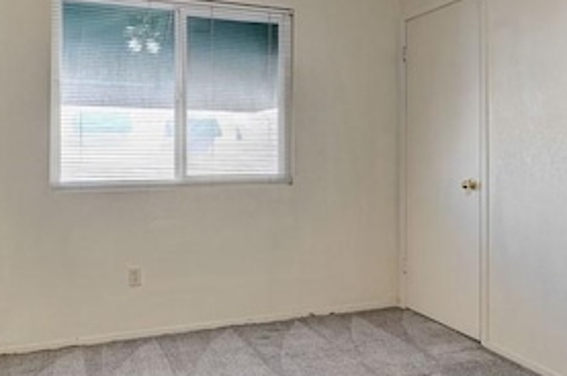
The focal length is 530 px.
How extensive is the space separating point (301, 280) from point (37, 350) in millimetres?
1657

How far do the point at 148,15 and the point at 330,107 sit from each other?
1347 millimetres

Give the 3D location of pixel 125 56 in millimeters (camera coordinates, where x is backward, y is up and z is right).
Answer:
(-3140, 808, -960)

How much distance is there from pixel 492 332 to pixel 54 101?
284 cm

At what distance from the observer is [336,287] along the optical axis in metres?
3.76

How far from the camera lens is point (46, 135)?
296 centimetres

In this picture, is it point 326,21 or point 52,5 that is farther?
point 326,21

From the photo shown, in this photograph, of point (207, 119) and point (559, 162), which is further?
point (207, 119)

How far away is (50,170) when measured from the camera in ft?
9.80

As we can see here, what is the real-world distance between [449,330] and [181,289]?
5.58 feet

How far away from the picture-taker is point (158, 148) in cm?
326

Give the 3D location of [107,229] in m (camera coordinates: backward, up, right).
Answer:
(-3.14, -0.24, -1.05)

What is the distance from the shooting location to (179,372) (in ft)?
9.16

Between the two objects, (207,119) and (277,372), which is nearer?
(277,372)

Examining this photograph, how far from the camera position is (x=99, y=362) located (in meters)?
2.91

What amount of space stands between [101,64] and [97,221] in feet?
3.07

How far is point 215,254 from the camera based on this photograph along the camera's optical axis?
11.2 ft

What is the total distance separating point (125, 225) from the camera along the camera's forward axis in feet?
10.4

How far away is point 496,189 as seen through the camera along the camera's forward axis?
3.06 meters

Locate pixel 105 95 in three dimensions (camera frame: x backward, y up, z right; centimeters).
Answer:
(-311, 57, -107)

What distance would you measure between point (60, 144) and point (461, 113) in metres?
2.42
